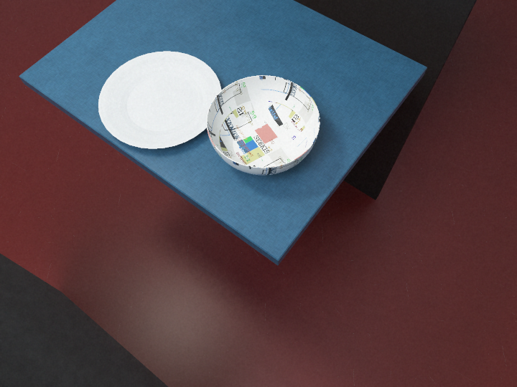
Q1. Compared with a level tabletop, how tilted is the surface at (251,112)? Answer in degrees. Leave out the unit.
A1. 41

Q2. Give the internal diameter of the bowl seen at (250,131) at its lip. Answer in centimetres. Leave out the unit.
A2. 20.7

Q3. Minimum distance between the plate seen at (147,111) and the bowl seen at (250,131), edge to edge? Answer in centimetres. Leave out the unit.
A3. 2.1

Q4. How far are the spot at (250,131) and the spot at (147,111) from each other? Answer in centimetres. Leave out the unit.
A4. 22.1

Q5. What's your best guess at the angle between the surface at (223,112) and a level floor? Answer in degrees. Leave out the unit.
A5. 60

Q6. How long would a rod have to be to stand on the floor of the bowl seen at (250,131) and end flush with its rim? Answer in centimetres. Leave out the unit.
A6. 7.7

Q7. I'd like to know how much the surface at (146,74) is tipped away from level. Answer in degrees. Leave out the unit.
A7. 17

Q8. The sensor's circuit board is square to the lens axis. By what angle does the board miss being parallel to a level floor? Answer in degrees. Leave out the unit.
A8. 27

